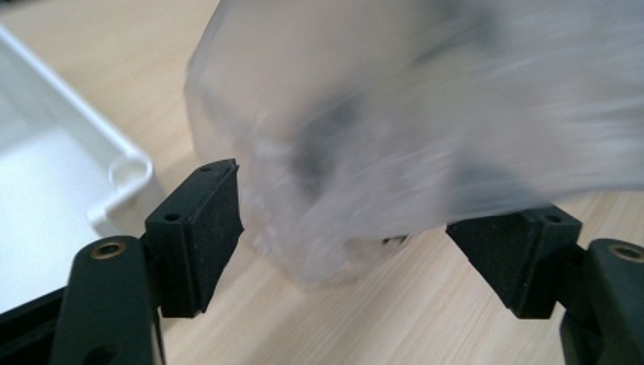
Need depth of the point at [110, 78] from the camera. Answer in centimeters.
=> It's about 29.1 centimeters away.
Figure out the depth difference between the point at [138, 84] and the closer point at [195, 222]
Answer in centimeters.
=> Around 21.8 centimeters, I think.
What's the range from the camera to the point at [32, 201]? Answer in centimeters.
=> I'd say 22.2 centimeters.
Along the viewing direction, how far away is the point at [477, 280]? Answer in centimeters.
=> Maybe 21.4 centimeters.
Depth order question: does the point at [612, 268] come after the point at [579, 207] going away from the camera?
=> No
